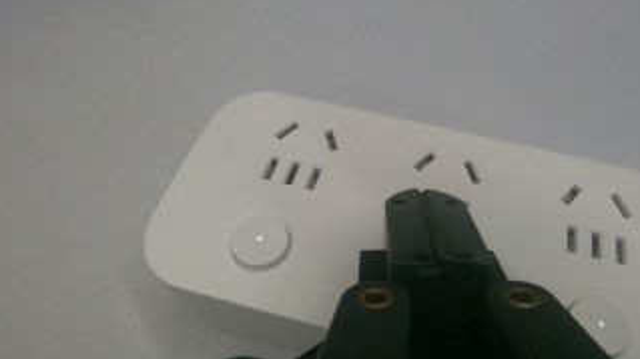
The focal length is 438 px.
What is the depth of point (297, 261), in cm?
11.2
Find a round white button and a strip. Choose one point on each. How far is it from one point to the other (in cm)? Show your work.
Round white button: at (260, 241), depth ≈ 11.3 cm
Strip: at (510, 231), depth ≈ 11.9 cm
Offset in the image plane ≈ 6.7 cm
Depth offset = 11.9 − 11.3 = 0.6 cm
Total distance = √(offset in the image plane² + depth offset²) = √(6.7² + 0.6²) = 6.7 cm
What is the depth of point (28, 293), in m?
0.138
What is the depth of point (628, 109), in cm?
19.1
